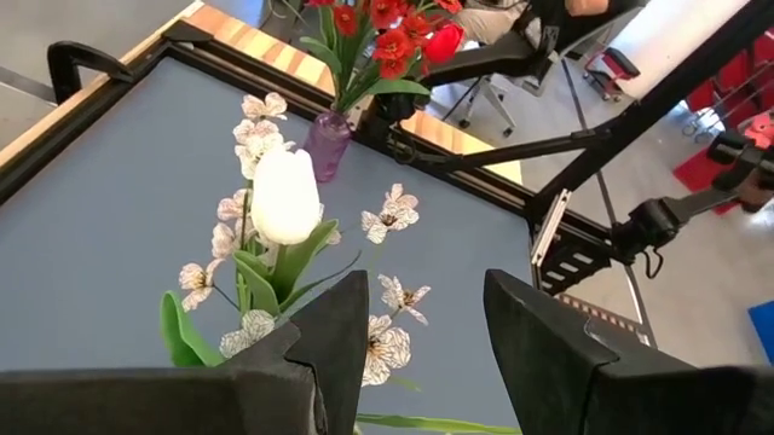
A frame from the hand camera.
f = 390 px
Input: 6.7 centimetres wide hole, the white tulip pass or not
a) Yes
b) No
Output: a
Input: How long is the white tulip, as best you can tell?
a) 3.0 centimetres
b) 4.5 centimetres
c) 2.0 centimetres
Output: b
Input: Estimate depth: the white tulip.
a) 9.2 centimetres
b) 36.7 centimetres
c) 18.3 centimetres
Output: c
